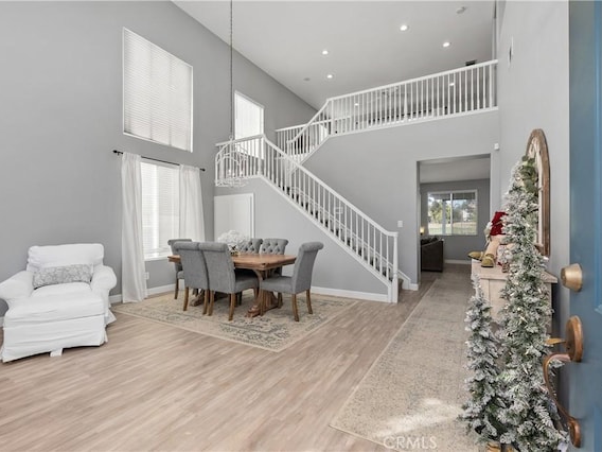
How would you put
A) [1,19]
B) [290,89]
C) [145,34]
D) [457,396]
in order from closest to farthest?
1. [457,396]
2. [1,19]
3. [145,34]
4. [290,89]

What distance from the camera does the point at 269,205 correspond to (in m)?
6.17

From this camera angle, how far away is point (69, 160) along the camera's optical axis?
14.4ft

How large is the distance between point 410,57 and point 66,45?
23.1ft

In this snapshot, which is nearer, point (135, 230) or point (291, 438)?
point (291, 438)

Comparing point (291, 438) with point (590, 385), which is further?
point (291, 438)

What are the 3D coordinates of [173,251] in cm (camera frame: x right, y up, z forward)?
(-210, -42, 510)

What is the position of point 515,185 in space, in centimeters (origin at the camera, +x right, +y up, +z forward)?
(129, 25, 197)

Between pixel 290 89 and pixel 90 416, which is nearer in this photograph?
pixel 90 416

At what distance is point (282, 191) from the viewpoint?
609 centimetres

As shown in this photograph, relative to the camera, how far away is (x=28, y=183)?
396cm

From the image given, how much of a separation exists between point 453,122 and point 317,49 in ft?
11.7

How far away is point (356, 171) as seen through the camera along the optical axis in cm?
683

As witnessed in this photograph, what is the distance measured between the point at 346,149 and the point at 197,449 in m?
6.14

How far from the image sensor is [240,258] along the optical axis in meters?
4.35

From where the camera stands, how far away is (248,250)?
5.36 meters

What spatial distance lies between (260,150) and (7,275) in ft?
14.7

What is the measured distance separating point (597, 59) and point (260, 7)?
6636mm

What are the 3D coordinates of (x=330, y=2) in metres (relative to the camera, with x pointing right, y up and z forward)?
(0.52, 4.09, 5.83)

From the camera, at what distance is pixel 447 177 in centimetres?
1056

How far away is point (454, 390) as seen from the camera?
2446 millimetres

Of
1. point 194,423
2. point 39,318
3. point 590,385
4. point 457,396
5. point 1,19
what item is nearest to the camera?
point 590,385

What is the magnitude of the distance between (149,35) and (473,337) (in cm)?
657
